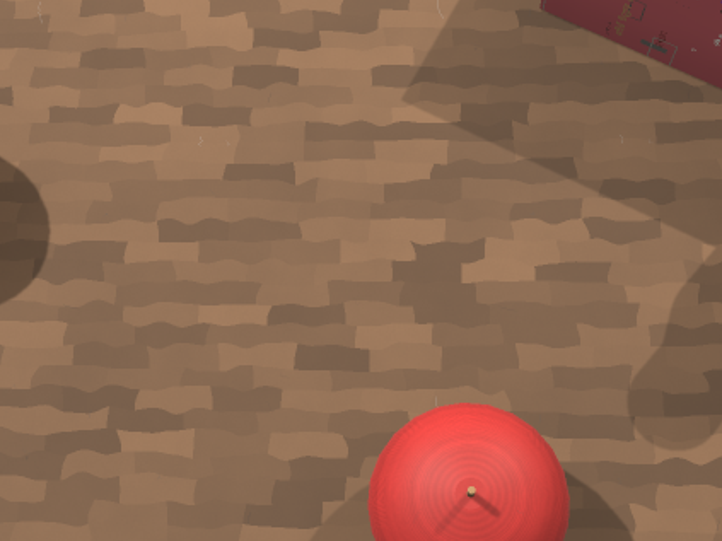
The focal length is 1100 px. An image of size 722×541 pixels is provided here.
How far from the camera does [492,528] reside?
0.353 meters

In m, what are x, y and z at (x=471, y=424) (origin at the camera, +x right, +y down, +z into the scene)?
(0.038, 0.052, 0.369)

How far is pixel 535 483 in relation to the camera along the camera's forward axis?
36.0 cm

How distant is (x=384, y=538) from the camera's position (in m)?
0.369

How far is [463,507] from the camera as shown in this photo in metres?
0.354

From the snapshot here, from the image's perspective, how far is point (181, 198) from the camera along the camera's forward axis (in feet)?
1.522

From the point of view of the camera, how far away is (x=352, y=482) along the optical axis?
1.389ft

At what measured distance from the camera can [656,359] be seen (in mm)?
430

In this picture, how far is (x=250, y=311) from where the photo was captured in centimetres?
44.7

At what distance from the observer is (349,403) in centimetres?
43.3
